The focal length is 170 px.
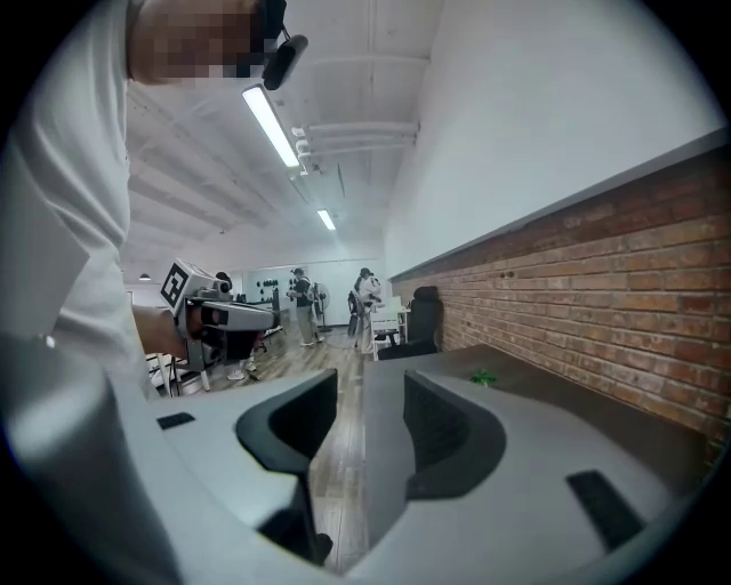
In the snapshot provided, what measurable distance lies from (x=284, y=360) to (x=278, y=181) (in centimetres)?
357.6

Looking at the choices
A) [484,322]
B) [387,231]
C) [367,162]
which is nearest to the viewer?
[484,322]

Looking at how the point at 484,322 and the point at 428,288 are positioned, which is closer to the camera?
the point at 484,322

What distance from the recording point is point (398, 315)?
2302mm

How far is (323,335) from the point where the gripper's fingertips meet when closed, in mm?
4802

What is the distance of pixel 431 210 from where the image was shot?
1.486 m

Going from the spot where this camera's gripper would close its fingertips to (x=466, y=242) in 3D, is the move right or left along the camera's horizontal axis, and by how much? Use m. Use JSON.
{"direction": "right", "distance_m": 0.625}

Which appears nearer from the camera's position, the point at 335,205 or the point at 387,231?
the point at 335,205

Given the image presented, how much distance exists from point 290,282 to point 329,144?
13.632 ft

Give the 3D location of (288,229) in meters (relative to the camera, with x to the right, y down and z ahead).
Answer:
(-2.531, -1.813, 4.894)

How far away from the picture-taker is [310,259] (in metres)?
4.952

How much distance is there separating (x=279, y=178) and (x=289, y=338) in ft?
12.816

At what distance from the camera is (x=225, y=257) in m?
4.728

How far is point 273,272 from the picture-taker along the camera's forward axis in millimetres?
4901

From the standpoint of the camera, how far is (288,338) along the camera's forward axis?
433.6cm

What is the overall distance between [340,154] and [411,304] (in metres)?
2.426

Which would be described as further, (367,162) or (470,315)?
(367,162)

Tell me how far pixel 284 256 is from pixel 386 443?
5.439 meters

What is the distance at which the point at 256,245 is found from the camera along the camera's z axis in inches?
190.54

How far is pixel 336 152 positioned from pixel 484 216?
180.4 cm

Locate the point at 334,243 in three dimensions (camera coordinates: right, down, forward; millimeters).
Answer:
(-1060, -1293, 4961)

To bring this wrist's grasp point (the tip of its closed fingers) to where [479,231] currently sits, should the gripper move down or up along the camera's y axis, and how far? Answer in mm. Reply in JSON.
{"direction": "up", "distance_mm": 367}

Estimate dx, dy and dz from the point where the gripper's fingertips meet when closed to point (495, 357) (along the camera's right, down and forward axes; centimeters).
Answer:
(70.4, 33.6, 68.2)

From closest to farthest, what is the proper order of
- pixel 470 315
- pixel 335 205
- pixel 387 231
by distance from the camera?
pixel 470 315, pixel 335 205, pixel 387 231

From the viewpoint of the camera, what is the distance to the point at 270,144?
198.3 centimetres

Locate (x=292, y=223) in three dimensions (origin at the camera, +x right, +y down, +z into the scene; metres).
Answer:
(-2.383, -1.987, 4.885)

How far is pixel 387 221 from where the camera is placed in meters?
4.194
